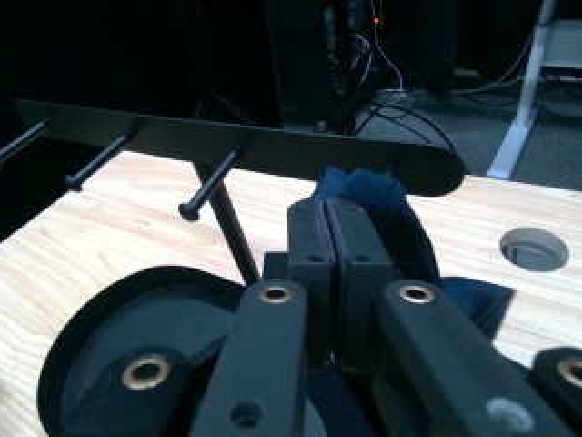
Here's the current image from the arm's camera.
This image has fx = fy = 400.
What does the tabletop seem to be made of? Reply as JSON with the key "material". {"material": "wood or wood laminate"}
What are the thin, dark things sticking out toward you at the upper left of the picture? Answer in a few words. Black pegs for hanging things
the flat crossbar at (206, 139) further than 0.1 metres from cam Yes.
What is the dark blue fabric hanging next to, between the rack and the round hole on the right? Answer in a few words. Your gripper's fingers
